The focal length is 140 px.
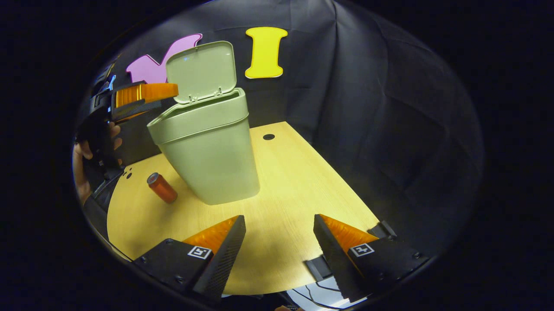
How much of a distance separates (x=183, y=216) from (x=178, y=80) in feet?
1.443

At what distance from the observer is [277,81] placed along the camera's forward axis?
0.503 m

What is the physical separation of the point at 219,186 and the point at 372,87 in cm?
64.0

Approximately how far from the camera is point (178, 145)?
0.660 ft

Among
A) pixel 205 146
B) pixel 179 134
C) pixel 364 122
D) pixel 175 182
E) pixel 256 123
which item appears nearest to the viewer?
pixel 179 134

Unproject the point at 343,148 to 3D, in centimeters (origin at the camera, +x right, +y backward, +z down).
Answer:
(33.6, -63.6, -6.5)

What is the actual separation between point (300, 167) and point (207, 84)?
403 mm

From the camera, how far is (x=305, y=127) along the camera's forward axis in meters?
0.752

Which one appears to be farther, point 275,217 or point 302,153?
point 302,153

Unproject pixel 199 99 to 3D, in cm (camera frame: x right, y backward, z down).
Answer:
(-21.4, -30.9, -19.4)

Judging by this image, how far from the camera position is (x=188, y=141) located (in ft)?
0.669

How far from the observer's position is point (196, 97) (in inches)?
12.00

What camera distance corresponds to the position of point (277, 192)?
1.224 ft

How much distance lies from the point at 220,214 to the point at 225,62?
0.462 m

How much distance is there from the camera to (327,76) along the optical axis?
19.98 inches

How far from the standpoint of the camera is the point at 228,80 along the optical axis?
11.94 inches

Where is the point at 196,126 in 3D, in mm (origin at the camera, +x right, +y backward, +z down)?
(-128, -191, -61)

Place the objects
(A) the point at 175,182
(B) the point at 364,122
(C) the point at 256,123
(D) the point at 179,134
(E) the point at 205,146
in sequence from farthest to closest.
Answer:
(C) the point at 256,123
(B) the point at 364,122
(A) the point at 175,182
(E) the point at 205,146
(D) the point at 179,134

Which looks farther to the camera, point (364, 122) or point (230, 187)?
point (364, 122)

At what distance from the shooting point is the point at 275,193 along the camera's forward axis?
37.1cm

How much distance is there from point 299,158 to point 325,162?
0.299 ft

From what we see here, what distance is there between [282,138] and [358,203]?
0.408m

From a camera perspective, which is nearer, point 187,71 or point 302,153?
point 187,71
